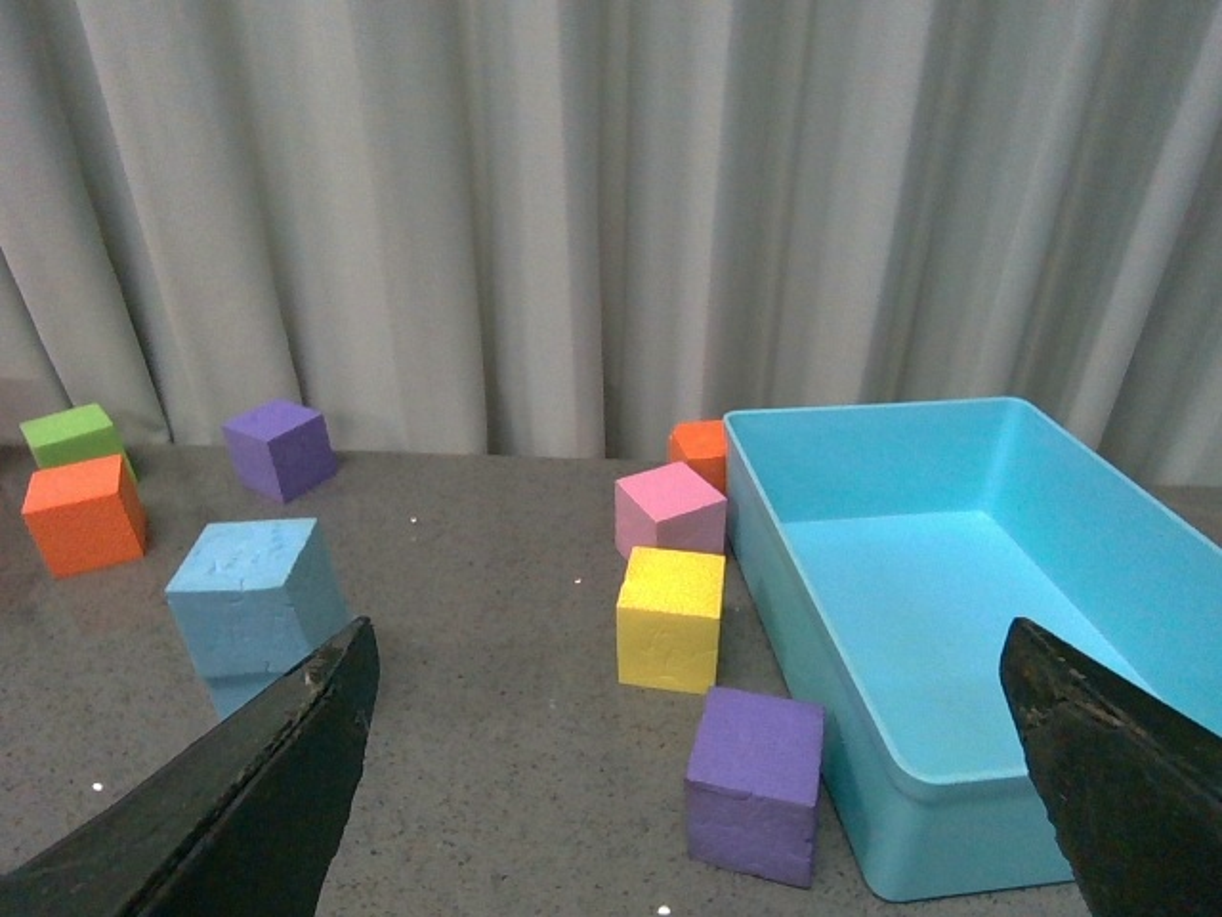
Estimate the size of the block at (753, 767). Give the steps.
True span ≈ 8.1 cm
Endpoints: (746, 872), (759, 697)
Apparent span = √((759 − 746)² + (872 − 697)²) = 175 px
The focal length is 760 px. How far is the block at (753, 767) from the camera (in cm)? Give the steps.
Depth = focal length × true span / apparent span = 760 × 8.1 / 175 = 35.2 cm
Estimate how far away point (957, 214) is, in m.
0.64
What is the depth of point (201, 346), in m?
0.66
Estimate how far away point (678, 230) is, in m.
0.64
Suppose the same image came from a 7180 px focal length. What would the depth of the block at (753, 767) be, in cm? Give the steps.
Depth = focal length × true span / apparent span = 7180 × 8.1 / 175 = 332.3 cm
